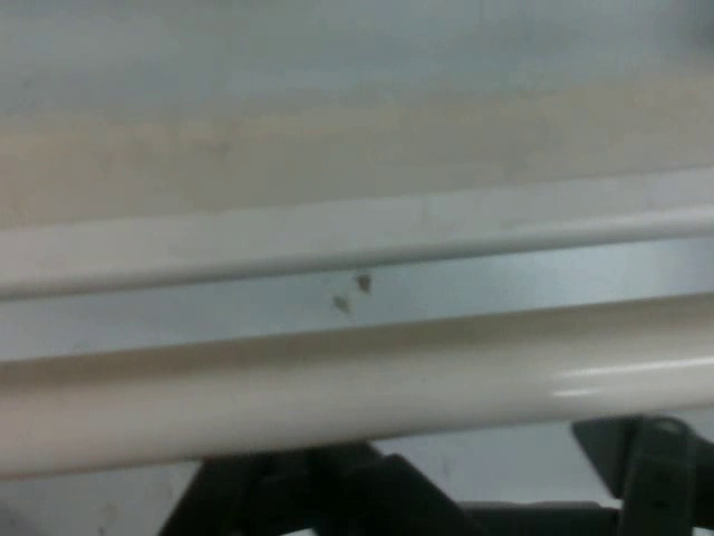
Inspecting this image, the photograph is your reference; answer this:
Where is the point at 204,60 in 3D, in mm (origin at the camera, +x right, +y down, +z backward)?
(-66, -89, -292)

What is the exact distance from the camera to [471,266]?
278 millimetres

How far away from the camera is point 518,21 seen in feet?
0.979

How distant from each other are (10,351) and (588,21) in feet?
0.912

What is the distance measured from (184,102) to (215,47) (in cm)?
2.8

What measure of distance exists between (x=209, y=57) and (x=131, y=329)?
0.395 ft

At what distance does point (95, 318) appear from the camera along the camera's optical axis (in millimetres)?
272

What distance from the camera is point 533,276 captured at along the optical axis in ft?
0.910

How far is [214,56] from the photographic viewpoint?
11.53 inches

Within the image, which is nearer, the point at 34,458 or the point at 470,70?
the point at 34,458

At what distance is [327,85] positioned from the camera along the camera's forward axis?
292 millimetres

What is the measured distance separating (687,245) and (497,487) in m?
0.125

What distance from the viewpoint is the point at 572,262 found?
278mm

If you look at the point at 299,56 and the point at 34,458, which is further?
the point at 299,56

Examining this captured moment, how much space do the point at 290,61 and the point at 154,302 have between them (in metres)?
0.117

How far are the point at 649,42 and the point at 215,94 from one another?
18.9 cm

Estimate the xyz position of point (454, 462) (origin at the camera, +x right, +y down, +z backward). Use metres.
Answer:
(0.038, 0.077, -0.267)

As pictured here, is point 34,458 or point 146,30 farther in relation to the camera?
point 146,30

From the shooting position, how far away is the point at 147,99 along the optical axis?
0.945 feet

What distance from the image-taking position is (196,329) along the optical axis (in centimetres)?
27.1

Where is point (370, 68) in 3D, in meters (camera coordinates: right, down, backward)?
(0.006, -0.086, -0.293)
